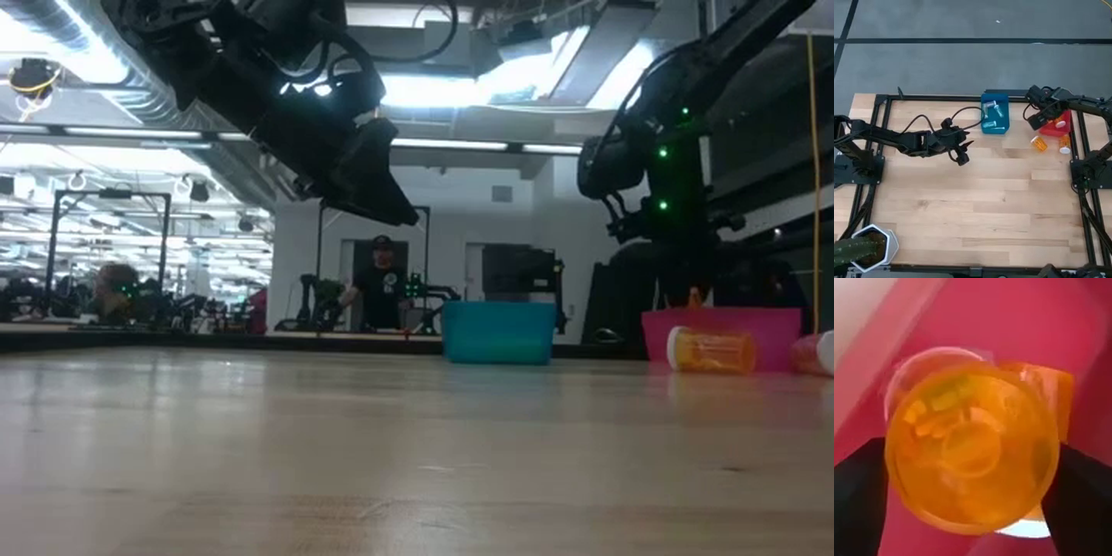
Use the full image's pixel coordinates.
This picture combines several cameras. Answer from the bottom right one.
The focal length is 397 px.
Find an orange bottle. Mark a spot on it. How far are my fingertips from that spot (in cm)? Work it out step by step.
Where the fingertips would meet: pixel (958, 462), depth ≈ 10.9 cm
Orange bottle: pixel (971, 447), depth ≈ 8.5 cm
Forward = object depth - fingertip depth = 8.5 - 10.9 = -2.4 cm
Right of the fingertips ≈ 0.1 cm
Down from the fingertips ≈ -0.7 cm
Distance = √(forward² + right² + down²) = √((-2.4)² + 0.1² + (-0.7)²) = 2.5 cm
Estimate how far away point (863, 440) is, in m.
0.171
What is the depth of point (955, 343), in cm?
18.2
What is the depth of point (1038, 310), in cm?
19.7
